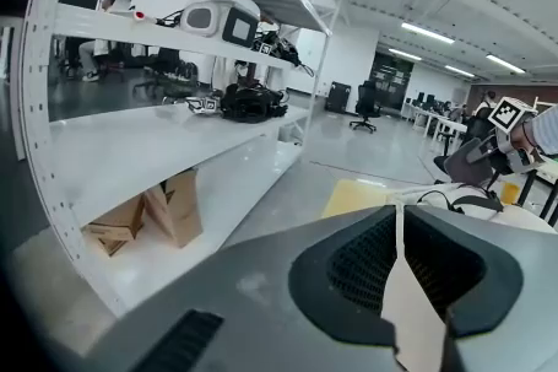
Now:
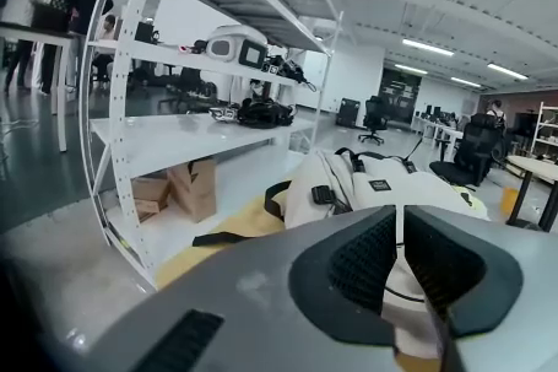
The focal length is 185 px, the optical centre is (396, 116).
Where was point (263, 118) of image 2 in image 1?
[252, 109]
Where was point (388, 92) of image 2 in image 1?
[378, 77]
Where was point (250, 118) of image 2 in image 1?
[237, 109]
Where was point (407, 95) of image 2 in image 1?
[398, 80]
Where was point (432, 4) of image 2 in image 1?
out of view
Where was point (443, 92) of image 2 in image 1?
[434, 80]
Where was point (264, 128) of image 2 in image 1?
[253, 122]
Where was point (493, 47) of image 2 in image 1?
[494, 38]
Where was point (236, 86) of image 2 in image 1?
[218, 68]
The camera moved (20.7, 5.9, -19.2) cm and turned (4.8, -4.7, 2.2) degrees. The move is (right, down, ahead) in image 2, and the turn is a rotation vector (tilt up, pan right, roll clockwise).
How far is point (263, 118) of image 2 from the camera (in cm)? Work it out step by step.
Match in image 1: (252, 109)
Lens distortion: too large to triangulate
Depth by eye: about 126.8 cm
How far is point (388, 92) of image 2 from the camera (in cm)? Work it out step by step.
Match in image 1: (378, 77)
Lens distortion: small
Without the rotation = (378, 77) rotated by (-4.8, 4.7, -2.2) degrees = (392, 94)
Parallax in x = 392 - 388 = 4 px, too small to triangulate
Depth by eye: about 547.5 cm
